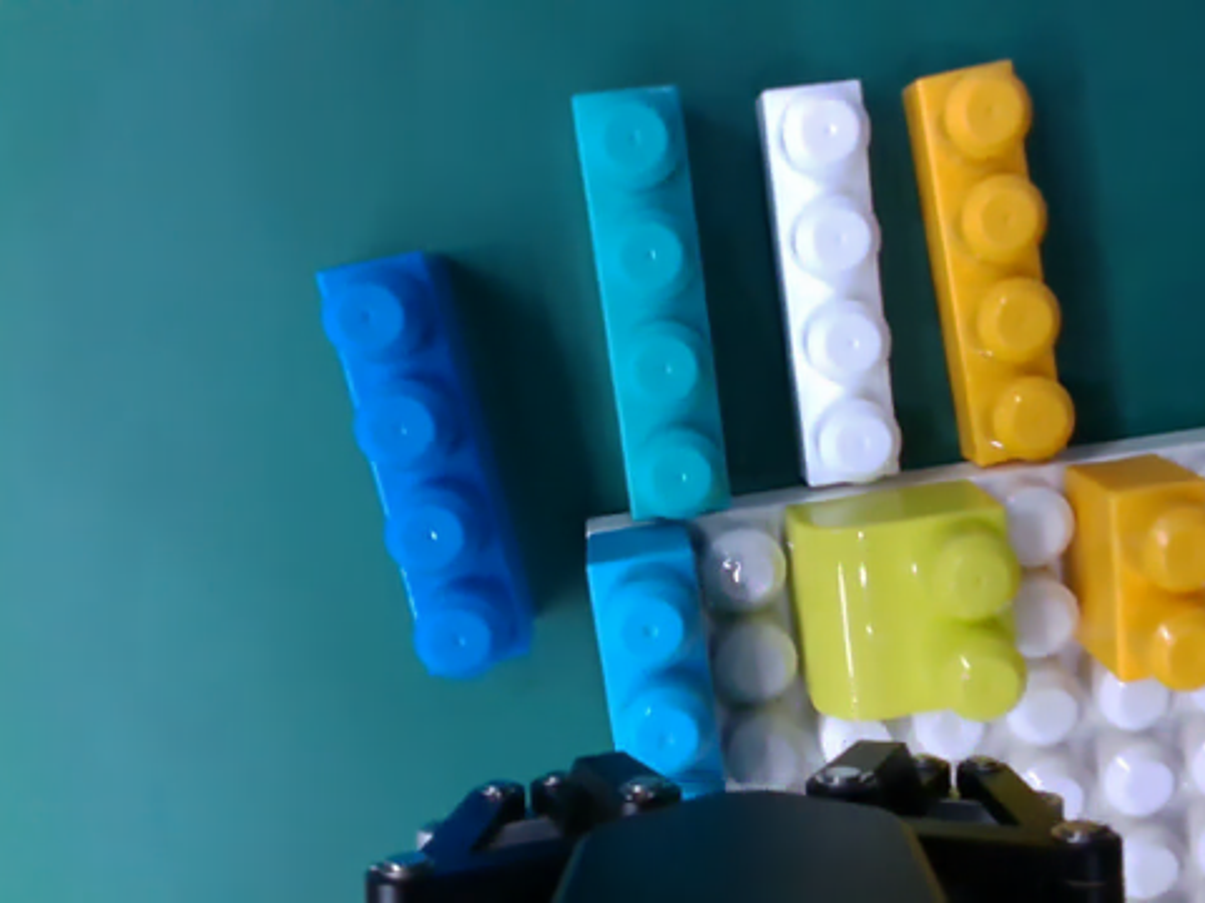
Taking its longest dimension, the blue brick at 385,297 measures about 119 mm.
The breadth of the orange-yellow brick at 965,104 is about 32 mm.
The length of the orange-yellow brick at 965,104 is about 121 mm.
